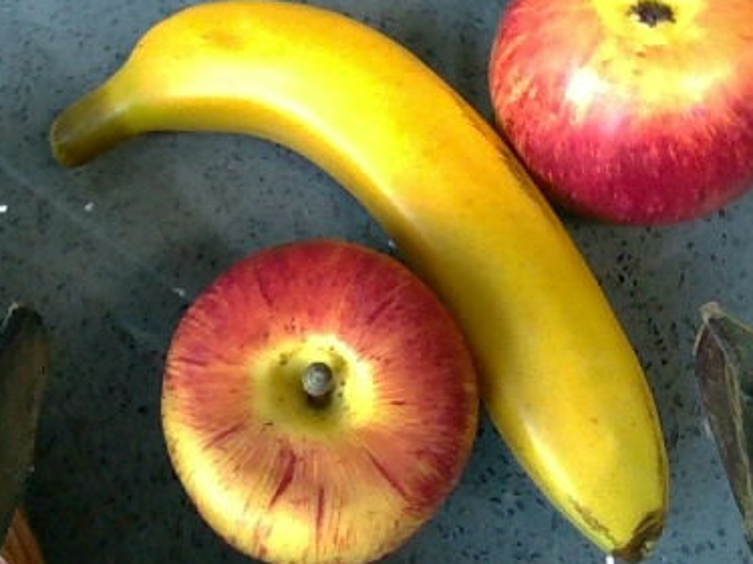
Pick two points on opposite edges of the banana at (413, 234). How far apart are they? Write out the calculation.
True span ≈ 16.4 cm
Opposite edges: (141, 40), (656, 407)
Apparent span = √((656 − 141)² + (407 − 40)²) = 632 px
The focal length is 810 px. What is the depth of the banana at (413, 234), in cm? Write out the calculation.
Depth = focal length × true span / apparent span = 810 × 16.4 / 632 = 21.0 cm
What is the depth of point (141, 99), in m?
0.235
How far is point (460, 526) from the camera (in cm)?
20.3
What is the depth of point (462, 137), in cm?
19.9
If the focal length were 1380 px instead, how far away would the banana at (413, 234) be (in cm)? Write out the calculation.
Depth = focal length × true span / apparent span = 1380 × 16.4 / 632 = 35.8 cm
